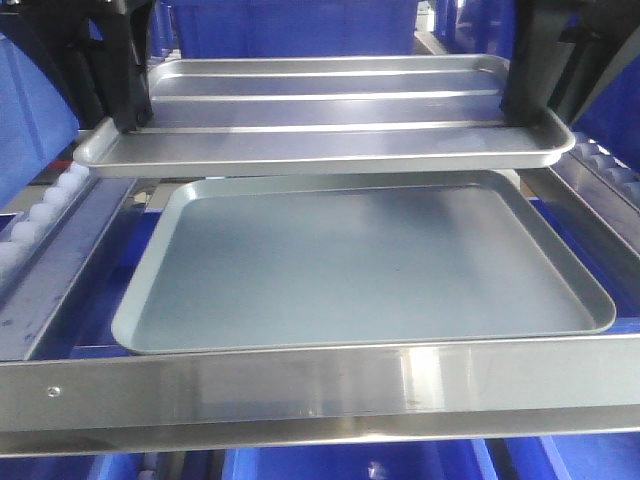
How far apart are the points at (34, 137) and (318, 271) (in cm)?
39.7
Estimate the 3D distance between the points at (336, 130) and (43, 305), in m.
0.248
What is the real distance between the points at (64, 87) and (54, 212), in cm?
30.8
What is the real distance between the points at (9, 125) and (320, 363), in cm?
44.3
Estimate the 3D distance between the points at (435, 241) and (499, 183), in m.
0.129
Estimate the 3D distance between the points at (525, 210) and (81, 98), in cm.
38.1
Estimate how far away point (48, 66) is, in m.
0.247
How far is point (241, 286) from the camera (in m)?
0.390
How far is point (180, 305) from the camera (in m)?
0.373
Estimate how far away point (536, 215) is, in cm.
44.9
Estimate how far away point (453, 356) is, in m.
0.318
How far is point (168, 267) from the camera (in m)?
0.415
